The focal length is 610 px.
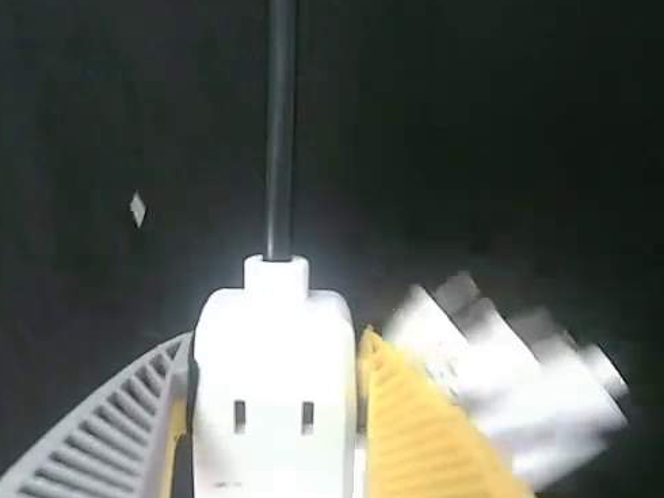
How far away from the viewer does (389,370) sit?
12.1 cm

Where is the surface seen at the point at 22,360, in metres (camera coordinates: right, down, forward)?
(-0.108, 0.039, 0.208)

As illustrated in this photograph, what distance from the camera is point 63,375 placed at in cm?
21.0

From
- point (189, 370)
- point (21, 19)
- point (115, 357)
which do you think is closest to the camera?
point (189, 370)

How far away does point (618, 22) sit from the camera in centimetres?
19.6

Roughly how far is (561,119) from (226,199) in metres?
0.108

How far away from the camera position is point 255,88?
0.195 m

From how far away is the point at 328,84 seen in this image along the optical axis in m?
0.195

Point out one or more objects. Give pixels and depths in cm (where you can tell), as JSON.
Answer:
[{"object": "black cord", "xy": [282, 100]}, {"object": "white outlet socket", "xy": [273, 444], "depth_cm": 11.8}]

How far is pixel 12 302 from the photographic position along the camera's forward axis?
0.204m

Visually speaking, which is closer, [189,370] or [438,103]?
[189,370]

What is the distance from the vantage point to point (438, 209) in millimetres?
203

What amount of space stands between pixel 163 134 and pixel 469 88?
0.319 ft

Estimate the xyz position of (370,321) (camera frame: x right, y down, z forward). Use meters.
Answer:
(0.013, 0.024, 0.209)

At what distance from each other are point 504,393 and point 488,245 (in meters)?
0.047

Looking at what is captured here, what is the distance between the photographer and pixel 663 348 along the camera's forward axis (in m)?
0.216

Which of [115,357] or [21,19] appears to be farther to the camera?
[115,357]
